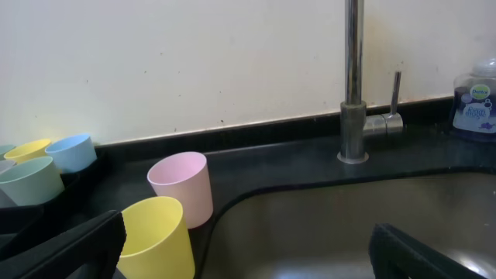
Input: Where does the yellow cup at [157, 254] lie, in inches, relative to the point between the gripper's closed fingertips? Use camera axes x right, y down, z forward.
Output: [-2.9, 2.4, 4.5]
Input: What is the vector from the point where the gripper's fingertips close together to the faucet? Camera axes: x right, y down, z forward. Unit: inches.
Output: [6.5, -2.2, 10.7]
